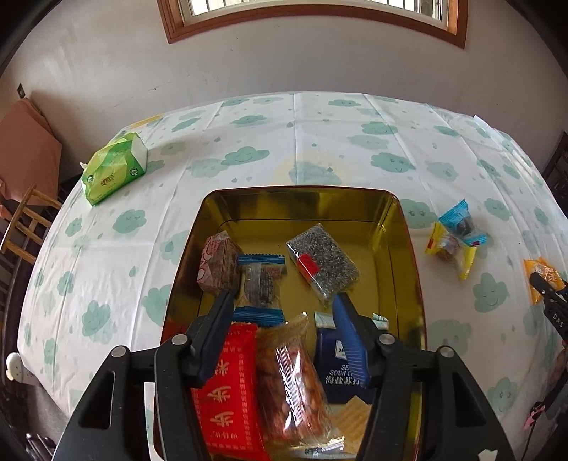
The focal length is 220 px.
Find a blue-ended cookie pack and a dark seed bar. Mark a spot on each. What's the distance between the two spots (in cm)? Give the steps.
Blue-ended cookie pack: pixel (261, 283), depth ≈ 17.0 cm
Dark seed bar: pixel (323, 268), depth ≈ 16.6 cm
Offset across the image ≈ 5.0 cm
Depth offset = 17.0 - 16.6 = 0.4 cm
Straight-line distance = sqrt(offset across the image^2 + depth offset^2) = sqrt(5.0^2 + 0.4^2) = 5.0 cm
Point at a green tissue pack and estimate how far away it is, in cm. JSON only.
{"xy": [113, 172], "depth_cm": 27.6}
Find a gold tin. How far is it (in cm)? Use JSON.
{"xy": [408, 249], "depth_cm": 14.4}
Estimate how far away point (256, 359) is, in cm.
14.1
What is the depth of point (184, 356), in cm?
6.6
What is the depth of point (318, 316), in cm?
16.2
